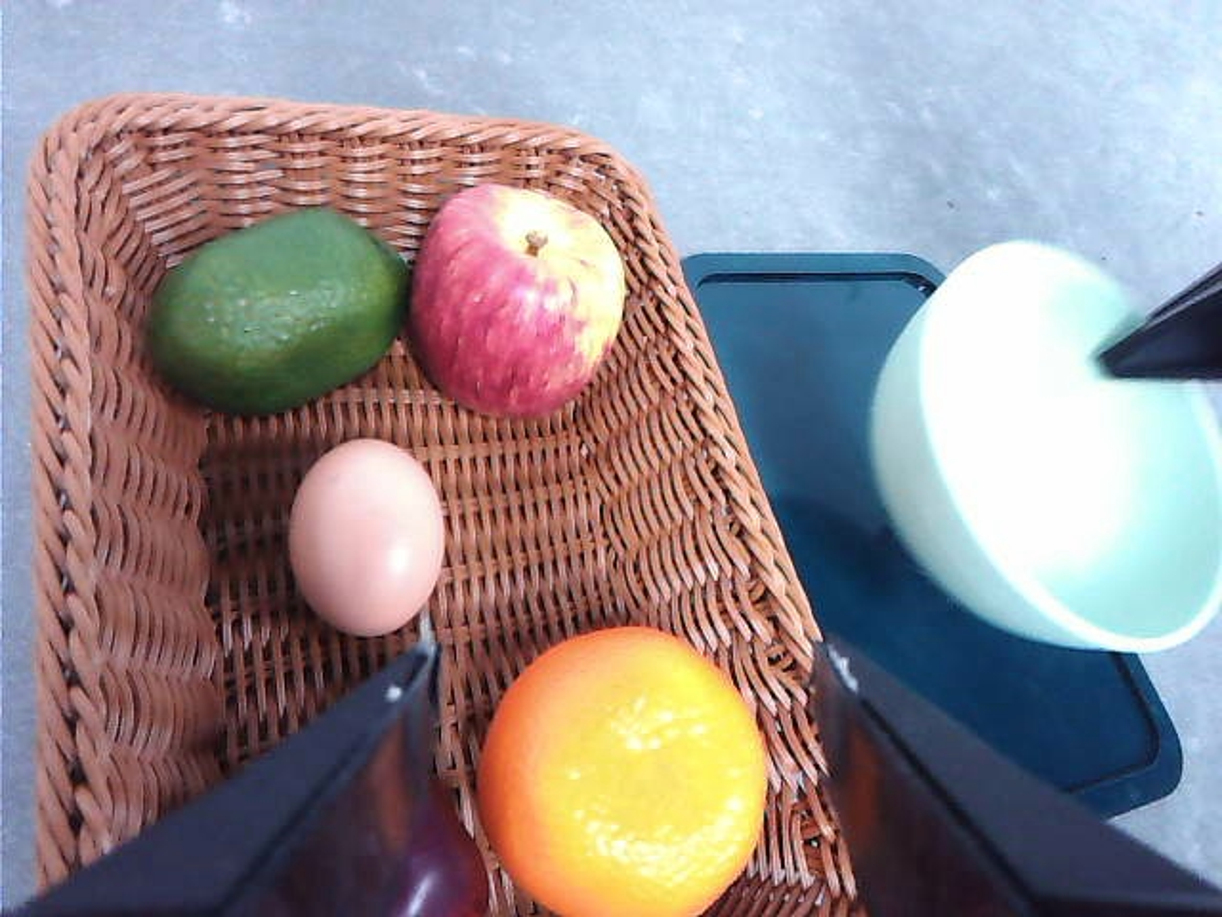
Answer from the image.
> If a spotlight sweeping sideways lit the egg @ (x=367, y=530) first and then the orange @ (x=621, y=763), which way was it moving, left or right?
right
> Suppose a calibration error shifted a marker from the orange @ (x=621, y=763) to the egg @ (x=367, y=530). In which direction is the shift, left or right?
left
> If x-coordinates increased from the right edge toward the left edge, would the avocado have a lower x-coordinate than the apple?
no
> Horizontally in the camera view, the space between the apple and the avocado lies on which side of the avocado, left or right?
right
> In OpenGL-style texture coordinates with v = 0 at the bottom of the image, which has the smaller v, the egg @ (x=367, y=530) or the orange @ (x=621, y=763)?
the orange
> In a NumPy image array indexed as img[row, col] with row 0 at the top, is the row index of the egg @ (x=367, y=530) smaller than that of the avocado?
no
